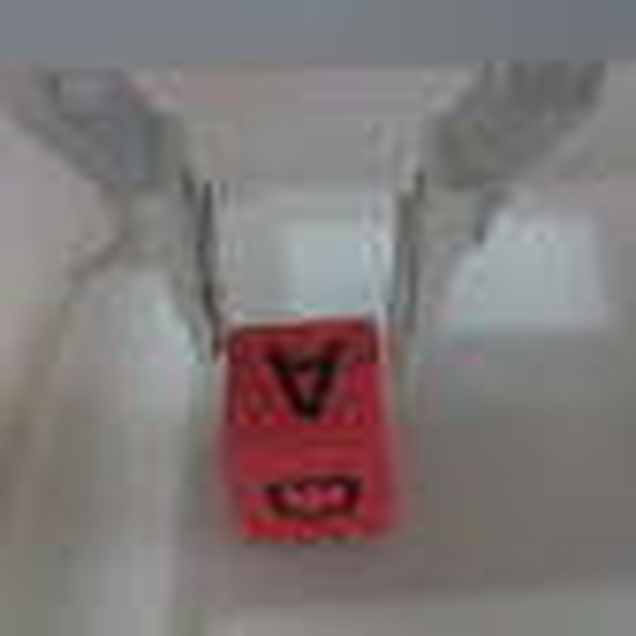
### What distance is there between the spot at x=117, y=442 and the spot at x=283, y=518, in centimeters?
5.8cm

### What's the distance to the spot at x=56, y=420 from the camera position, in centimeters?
21.4cm

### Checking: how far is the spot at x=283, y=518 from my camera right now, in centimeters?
17.5cm

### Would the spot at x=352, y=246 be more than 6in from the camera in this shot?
yes

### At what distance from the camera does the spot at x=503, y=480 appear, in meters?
0.198m

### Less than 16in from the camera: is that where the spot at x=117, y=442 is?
yes

